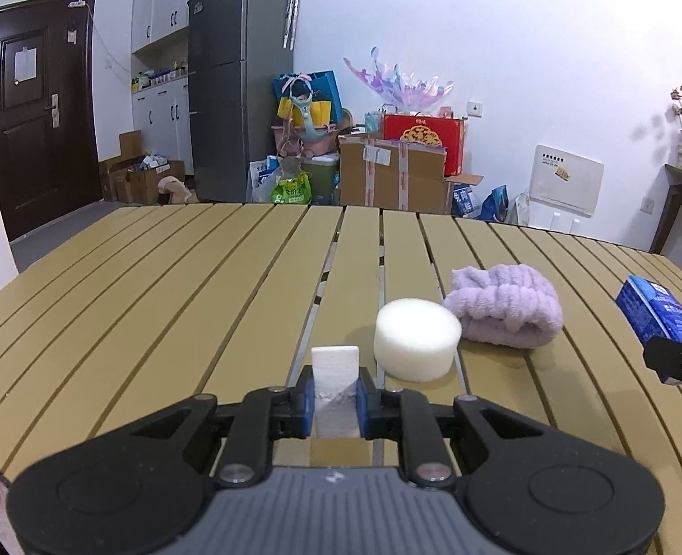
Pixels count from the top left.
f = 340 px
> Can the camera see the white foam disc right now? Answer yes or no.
yes
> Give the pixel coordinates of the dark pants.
not in view
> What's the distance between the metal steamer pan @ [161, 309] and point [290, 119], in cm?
metal steamer pan not found
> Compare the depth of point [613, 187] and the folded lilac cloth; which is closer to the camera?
the folded lilac cloth
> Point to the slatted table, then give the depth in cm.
[158, 284], 32.8 centimetres
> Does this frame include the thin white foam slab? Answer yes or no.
yes
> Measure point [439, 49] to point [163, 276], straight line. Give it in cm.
approx. 203.2 centimetres
